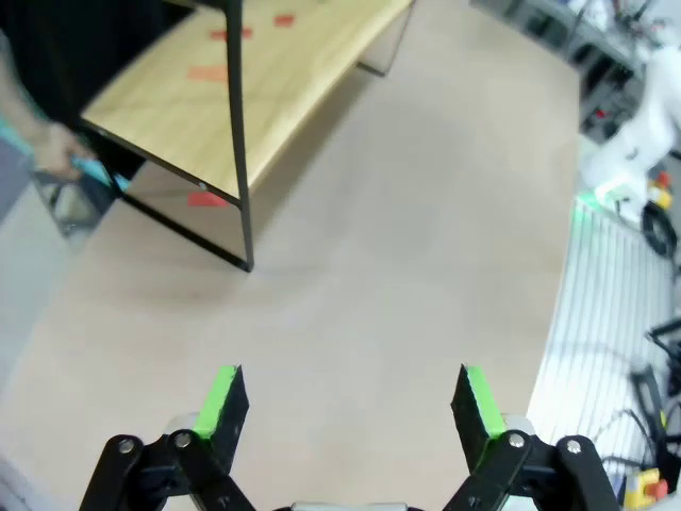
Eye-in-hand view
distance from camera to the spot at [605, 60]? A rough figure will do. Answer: The depth is 1.63 m.
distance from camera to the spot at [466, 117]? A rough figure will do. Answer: The depth is 0.60 m.
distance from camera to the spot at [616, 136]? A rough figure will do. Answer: The depth is 0.70 m.
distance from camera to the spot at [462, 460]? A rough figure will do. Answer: The depth is 0.40 m.
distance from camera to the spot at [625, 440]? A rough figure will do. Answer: The depth is 0.58 m.
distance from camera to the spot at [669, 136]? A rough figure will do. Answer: The depth is 0.58 m.
